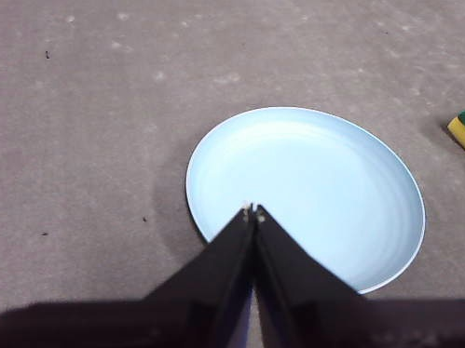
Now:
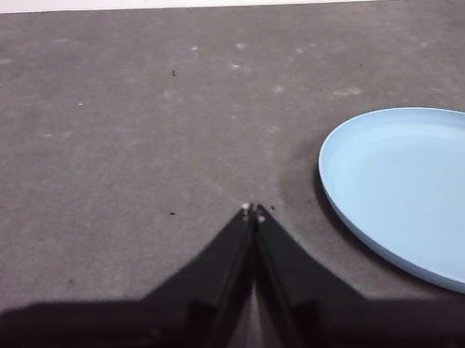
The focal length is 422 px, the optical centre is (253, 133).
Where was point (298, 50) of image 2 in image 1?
[183, 24]
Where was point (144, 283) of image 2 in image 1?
hidden
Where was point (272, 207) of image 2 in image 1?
[144, 219]
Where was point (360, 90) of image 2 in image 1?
[239, 77]
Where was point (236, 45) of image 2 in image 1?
[117, 15]
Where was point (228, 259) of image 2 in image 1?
on the gripper
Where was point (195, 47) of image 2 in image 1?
[72, 18]
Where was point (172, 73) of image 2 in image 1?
[46, 55]
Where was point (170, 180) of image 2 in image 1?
[44, 194]
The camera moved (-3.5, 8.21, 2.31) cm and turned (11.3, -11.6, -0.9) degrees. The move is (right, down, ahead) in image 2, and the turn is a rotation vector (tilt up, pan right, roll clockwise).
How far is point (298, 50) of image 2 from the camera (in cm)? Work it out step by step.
In image 1: (183, 24)
Lens distortion: small
Without the rotation = (183, 24) rotated by (-11.3, 11.6, 0.9) degrees = (271, 110)
Parallax in y = 110 - 50 = 60 px
Pixels from centre = 110 - 133 = -23 px
Depth = (focal length * move down - pixels from centre * move ahead) / parallax = (422 * 8.21 - (-23) * 2.31) / 60 = (3464.62 - (-53.13)) / 60 = 3517.75 / 60 = 58.6 cm
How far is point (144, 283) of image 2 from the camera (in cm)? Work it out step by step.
In image 1: hidden, so can't triangulate
Depth by eye ~ 25.6 cm
